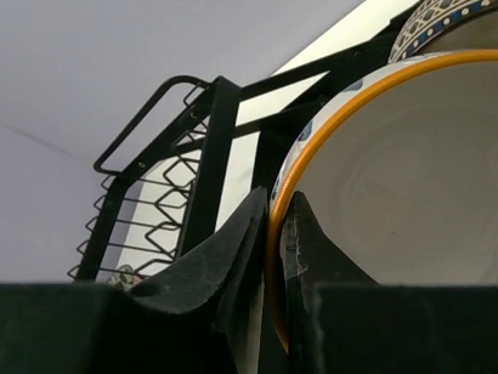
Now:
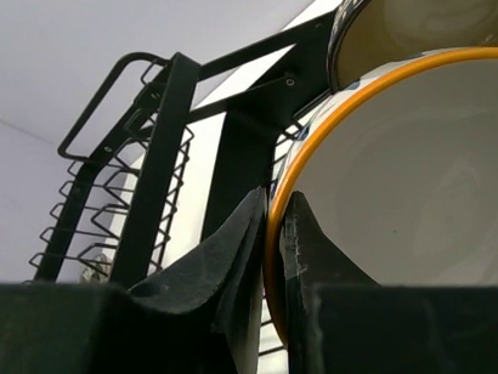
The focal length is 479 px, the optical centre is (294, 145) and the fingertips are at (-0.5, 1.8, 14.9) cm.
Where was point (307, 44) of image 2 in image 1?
[343, 70]
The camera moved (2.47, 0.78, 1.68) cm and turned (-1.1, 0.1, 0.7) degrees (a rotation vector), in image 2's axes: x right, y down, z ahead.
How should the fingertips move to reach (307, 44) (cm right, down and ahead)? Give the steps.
In image 1: (343, 70)
Lens distortion: small
With the camera's turn undone = (343, 70) rotated by (1.1, -0.1, -0.7) degrees = (341, 60)
Disparity in x = 341 − 307 = 34 px
Pixels from centre = 341 − 294 = 47 px
Depth = (focal length × move right − pixels from centre × move ahead) / disparity = (479 × 2.47 − 47 × 1.68) / 34 = (1183.13 − 78.96) / 34 = 1104.17 / 34 = 32.5 cm
Right of the camera = (x − centre x) × depth / focal length = (307 − 294) × 32.5 / 479 = 0.9 cm
Down from the camera = (y − centre y) × depth / focal length = (44 − 145) × 32.5 / 479 = -6.9 cm
From the fingertips = (right, down, depth) − fingertips = (0.9, -6.9, 32.5) − (-0.5, 1.8, 14.9) = (1.4, -8.7, 17.6) cm
Between the fingers? no
